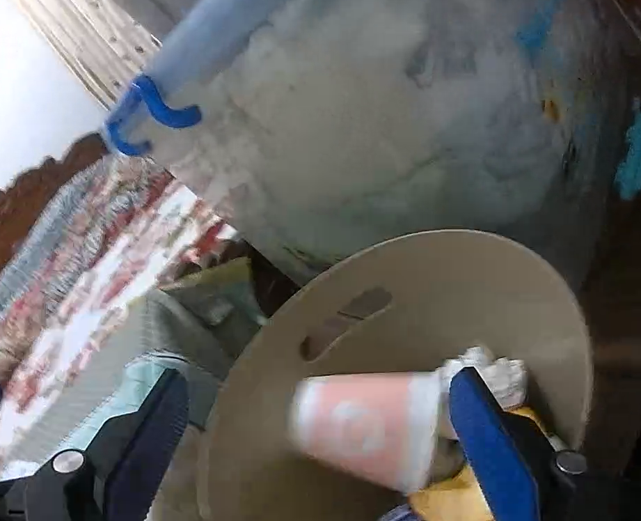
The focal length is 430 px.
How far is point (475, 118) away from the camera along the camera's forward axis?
22.6cm

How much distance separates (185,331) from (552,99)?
1.320ft

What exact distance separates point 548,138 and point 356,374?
0.729 feet

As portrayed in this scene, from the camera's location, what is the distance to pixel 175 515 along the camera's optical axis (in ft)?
0.68

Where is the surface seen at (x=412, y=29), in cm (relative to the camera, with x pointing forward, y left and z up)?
(18.8, -4.5, 11.4)

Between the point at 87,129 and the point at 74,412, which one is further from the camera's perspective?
the point at 87,129

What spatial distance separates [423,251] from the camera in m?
0.25

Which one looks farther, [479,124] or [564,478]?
[479,124]

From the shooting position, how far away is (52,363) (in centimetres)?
91.2

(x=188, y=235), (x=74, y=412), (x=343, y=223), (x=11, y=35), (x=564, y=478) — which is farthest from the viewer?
(x=11, y=35)

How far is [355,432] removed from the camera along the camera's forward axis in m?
0.25

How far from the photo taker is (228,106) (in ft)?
0.91

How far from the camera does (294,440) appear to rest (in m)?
0.27

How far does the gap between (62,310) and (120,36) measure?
1.11 m

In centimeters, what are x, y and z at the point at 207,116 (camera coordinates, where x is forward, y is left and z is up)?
(28.4, 7.9, 10.1)

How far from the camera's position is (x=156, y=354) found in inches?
14.48

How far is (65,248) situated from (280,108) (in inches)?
66.50

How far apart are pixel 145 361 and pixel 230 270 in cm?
25.5

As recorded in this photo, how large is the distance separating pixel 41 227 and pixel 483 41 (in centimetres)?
226.3

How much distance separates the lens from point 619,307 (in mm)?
333

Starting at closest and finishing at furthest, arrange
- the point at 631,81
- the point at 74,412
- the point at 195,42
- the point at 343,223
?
the point at 195,42, the point at 343,223, the point at 74,412, the point at 631,81

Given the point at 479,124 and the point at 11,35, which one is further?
the point at 11,35

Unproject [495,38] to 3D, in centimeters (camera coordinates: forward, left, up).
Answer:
(22.2, -10.6, 13.6)
